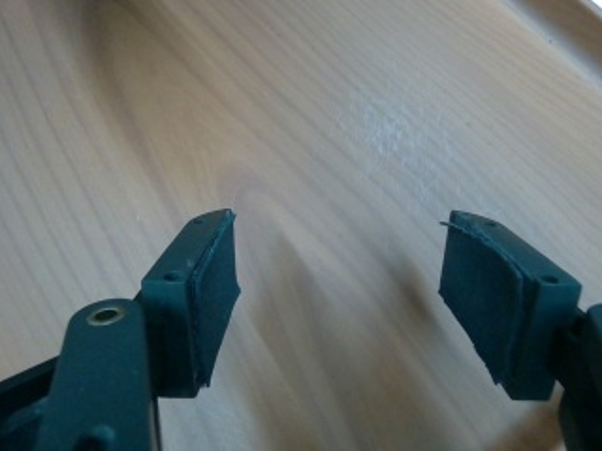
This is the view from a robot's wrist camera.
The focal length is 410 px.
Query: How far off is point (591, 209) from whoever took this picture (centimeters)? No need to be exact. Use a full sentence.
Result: In camera coordinates, point (591, 209) has a depth of 13 centimeters.
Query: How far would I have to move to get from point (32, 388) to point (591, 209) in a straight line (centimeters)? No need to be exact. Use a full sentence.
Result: The Euclidean distance from point (32, 388) to point (591, 209) measures 16 centimeters.
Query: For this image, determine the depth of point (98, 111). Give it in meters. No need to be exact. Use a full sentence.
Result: Point (98, 111) appears at a camera distance of 0.15 meters.
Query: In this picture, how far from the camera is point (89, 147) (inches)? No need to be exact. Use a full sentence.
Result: In camera coordinates, point (89, 147) has a depth of 6 inches.
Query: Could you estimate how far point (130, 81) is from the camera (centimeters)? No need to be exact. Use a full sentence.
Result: From the lens, point (130, 81) is about 16 centimeters away.
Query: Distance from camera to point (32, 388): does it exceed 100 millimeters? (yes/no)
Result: No.
